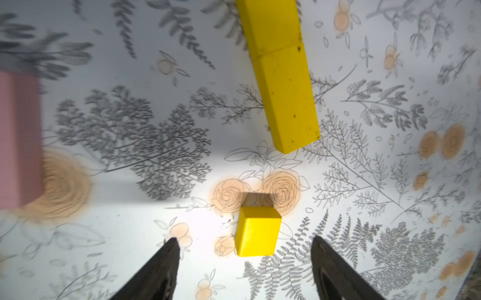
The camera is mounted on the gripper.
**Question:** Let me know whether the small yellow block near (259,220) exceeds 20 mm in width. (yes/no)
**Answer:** Yes

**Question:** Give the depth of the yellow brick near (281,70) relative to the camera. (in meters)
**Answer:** 0.101 m

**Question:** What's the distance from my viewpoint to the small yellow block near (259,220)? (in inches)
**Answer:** 4.8 in

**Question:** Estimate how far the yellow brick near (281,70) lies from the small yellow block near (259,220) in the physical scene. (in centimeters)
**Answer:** 9.6 cm

